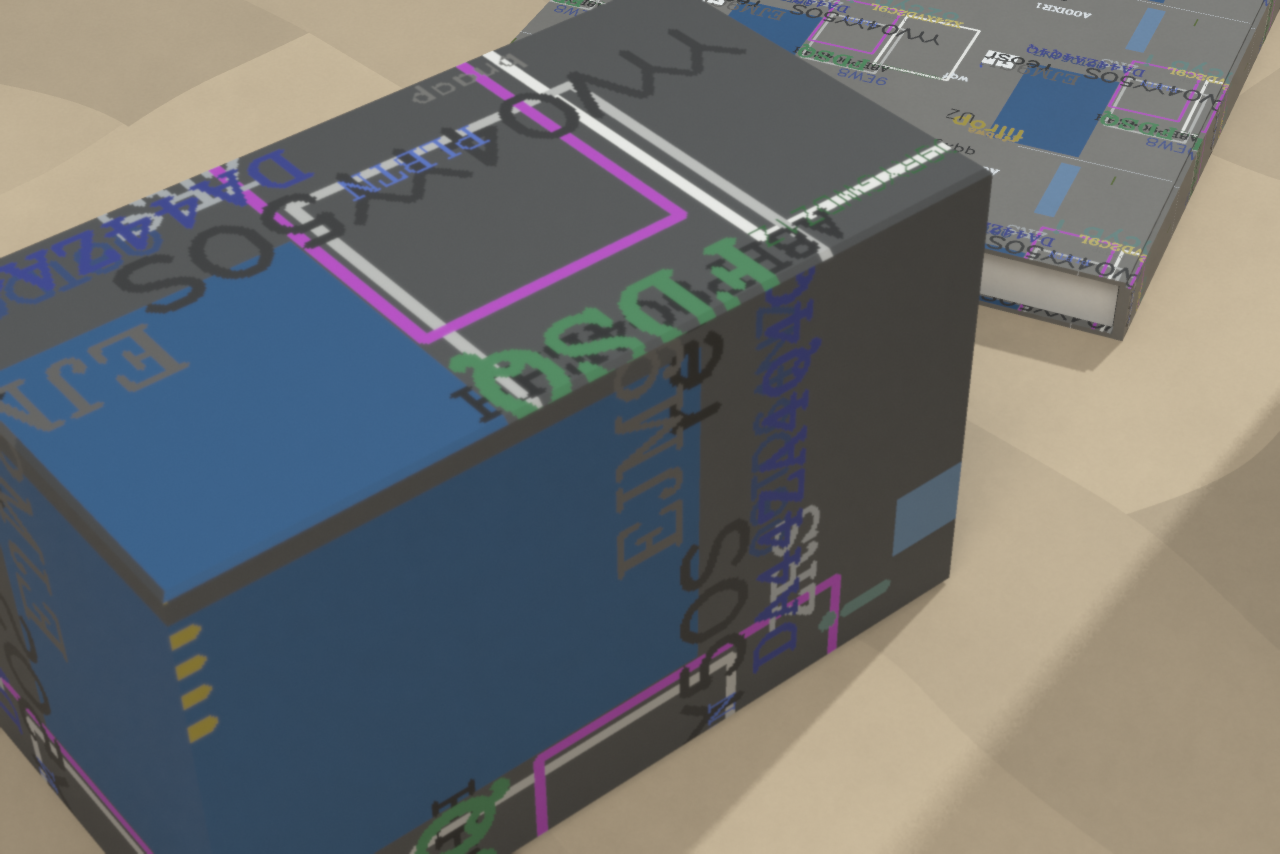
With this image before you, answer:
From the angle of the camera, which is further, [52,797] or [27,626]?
[52,797]

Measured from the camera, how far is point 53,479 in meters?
0.267

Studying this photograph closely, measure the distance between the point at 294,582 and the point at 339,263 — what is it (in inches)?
2.01

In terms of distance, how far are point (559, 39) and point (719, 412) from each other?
0.070m

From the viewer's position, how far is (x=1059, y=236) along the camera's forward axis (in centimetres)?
41.1

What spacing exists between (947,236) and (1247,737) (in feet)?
0.287

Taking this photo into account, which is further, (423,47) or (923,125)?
(423,47)

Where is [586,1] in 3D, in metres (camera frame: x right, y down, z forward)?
(-0.011, -0.086, 0.475)

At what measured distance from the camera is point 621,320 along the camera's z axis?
0.288m

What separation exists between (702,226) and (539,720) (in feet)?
0.225

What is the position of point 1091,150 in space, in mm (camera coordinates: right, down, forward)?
(83, -51, 432)

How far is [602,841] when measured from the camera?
0.324 meters

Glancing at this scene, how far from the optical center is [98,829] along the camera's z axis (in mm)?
319

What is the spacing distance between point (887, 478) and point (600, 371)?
69mm

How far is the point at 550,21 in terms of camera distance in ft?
1.538

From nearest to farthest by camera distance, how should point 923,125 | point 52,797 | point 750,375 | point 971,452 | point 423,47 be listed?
point 750,375 < point 52,797 < point 971,452 < point 923,125 < point 423,47

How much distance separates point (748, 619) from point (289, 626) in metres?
0.084

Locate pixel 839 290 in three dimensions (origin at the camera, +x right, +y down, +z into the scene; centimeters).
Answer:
(2.6, -1.8, 30.4)

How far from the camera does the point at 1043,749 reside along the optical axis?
0.336 meters

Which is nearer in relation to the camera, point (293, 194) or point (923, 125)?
point (293, 194)

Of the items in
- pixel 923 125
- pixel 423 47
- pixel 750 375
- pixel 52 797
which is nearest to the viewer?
pixel 750 375

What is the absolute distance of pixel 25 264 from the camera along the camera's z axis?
0.298m

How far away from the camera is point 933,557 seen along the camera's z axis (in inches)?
14.00
